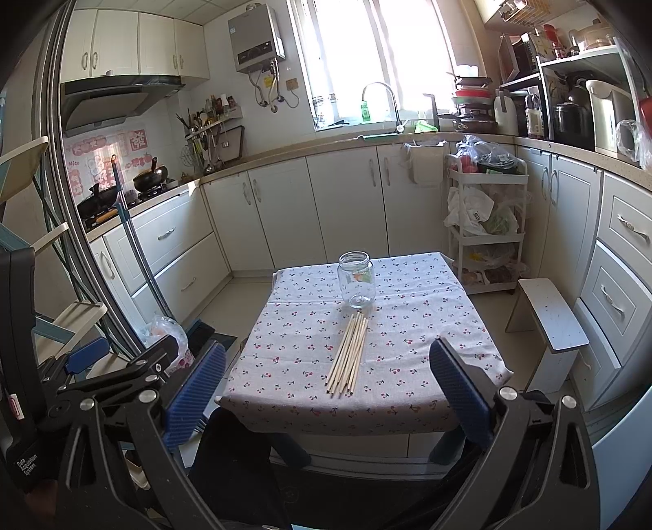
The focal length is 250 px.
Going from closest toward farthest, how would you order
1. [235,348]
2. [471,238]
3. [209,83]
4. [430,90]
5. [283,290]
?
[283,290] < [471,238] < [235,348] < [430,90] < [209,83]

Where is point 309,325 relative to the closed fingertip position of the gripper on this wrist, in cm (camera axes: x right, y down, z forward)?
(-4.4, 8.3, 43.4)

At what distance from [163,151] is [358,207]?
1670mm

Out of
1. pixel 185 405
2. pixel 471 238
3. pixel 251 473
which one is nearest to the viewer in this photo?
pixel 185 405

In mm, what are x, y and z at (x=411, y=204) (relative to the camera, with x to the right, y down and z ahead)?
(432, -356, 1208)

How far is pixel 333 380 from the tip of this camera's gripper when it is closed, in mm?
321

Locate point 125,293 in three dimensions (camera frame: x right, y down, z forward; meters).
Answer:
(-0.968, 0.096, 0.908)

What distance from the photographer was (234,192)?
1.407 m

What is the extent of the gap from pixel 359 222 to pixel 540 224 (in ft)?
3.107

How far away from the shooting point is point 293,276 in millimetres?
774

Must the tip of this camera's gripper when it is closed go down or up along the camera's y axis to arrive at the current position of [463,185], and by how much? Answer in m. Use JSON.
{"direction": "up", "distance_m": 0.406}

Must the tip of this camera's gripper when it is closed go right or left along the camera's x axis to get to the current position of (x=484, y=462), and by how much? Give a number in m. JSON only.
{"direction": "right", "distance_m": 0.039}

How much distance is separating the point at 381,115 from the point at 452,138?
2.413 ft

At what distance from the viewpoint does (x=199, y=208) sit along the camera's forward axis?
1432 millimetres

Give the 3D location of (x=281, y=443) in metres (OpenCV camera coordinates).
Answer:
(-0.117, 0.430, 0.522)

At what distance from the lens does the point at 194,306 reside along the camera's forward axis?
4.554 ft

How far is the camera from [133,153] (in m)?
1.272

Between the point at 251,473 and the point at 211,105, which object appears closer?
the point at 251,473

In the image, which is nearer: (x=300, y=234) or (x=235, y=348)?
(x=235, y=348)

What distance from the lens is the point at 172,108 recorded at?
4.858 feet

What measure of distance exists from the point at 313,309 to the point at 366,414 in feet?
1.031

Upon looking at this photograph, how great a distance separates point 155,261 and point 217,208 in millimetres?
567

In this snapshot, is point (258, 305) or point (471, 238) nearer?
point (471, 238)

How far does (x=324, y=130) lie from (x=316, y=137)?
0.252ft

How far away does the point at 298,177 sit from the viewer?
1.283 m

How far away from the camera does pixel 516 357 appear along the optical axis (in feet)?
2.483

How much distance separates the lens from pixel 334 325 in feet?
1.802
